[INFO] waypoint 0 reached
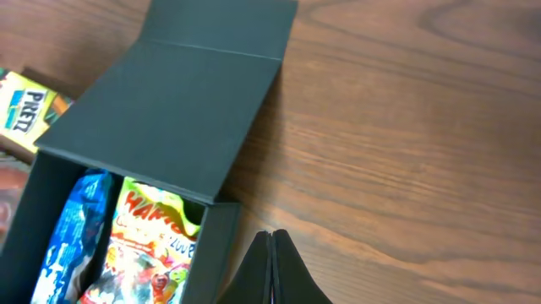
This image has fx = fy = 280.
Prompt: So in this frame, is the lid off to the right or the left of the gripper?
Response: Left.

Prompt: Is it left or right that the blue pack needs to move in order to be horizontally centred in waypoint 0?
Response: Right.

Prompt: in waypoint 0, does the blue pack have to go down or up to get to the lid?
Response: Up.

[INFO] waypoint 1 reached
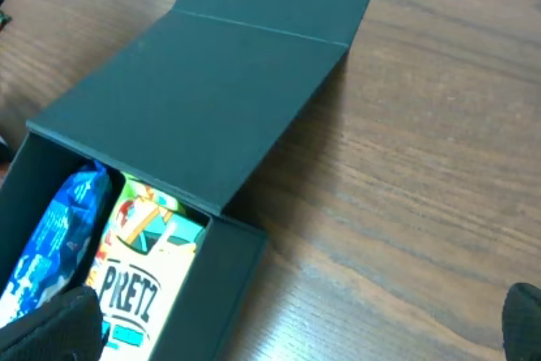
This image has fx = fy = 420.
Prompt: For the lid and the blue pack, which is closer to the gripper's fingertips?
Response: The lid.

